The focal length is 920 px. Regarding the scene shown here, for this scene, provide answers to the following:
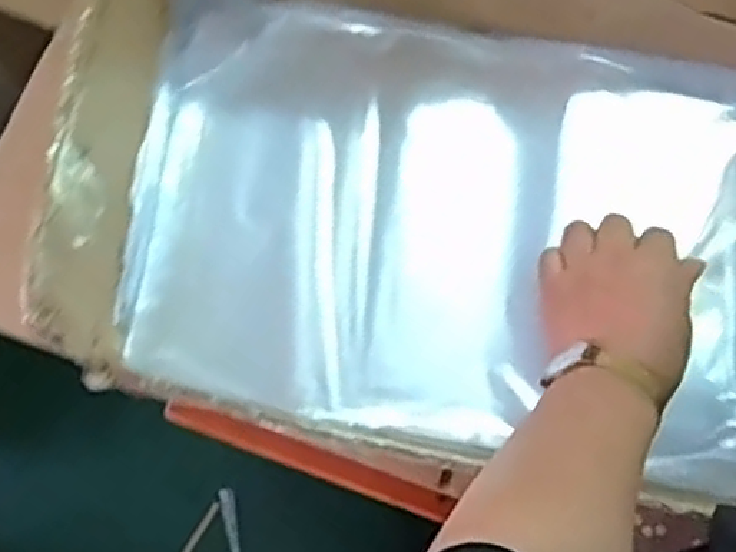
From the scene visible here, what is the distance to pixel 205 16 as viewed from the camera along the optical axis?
2.039 feet

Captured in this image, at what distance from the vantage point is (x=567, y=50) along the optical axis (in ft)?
2.06

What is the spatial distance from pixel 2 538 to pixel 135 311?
31.62 inches

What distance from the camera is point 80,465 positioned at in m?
1.28

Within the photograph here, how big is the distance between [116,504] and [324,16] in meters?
0.88

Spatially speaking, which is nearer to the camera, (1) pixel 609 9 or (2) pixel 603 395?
(2) pixel 603 395

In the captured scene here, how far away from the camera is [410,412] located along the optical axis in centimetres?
56.9

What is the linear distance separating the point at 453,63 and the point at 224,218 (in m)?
0.19

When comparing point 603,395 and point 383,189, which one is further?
point 383,189

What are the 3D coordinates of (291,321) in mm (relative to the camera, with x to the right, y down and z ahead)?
(-49, 28, 587)

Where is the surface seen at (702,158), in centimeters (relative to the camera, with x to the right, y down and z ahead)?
(22.7, -8.1, 63.0)

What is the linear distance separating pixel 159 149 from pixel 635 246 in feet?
1.01

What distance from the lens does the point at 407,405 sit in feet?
1.87

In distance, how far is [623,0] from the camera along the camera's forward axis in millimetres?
565

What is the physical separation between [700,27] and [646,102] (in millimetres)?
61

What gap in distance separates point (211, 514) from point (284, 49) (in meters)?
0.83

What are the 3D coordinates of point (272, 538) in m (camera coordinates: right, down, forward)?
(-0.132, 0.359, 1.285)

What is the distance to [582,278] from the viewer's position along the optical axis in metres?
0.55

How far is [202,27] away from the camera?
62.6cm

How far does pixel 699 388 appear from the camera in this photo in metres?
0.59
